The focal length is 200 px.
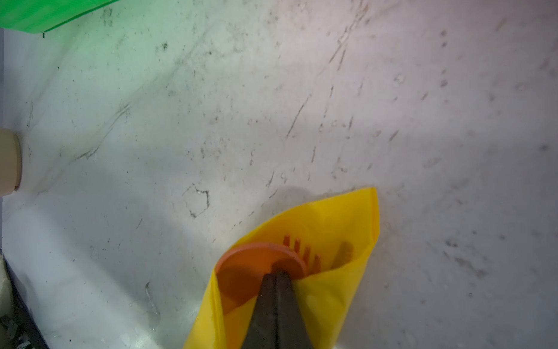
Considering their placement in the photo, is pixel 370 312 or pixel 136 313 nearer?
pixel 370 312

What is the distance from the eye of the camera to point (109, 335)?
195mm

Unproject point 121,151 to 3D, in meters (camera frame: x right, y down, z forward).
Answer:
(-0.139, -0.019, 0.174)

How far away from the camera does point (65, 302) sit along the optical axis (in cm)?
24.3

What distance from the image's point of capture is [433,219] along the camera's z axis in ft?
0.252

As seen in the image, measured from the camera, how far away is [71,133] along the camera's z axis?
0.222 metres

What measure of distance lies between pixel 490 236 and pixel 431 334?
41 mm

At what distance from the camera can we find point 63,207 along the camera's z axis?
23.9cm

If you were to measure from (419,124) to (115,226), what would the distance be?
23.8 centimetres

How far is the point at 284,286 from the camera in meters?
0.082

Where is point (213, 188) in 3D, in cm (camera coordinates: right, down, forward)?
(-4.1, 0.8, 12.6)

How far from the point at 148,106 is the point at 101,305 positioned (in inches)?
7.67

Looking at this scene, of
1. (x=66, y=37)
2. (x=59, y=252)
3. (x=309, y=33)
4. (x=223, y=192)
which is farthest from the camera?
(x=59, y=252)

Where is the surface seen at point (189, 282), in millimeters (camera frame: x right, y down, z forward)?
(-62, 69, 139)

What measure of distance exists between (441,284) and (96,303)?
0.953 ft

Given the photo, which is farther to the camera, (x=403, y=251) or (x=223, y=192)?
(x=223, y=192)

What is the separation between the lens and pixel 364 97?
0.278 feet

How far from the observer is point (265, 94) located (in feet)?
0.348

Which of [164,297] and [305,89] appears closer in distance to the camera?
[305,89]

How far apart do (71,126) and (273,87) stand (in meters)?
0.262

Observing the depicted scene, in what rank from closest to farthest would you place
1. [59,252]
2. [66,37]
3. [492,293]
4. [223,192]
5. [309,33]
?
[492,293] < [309,33] < [223,192] < [66,37] < [59,252]

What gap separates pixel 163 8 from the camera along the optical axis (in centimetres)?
14.2

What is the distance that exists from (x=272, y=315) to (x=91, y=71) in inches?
10.59
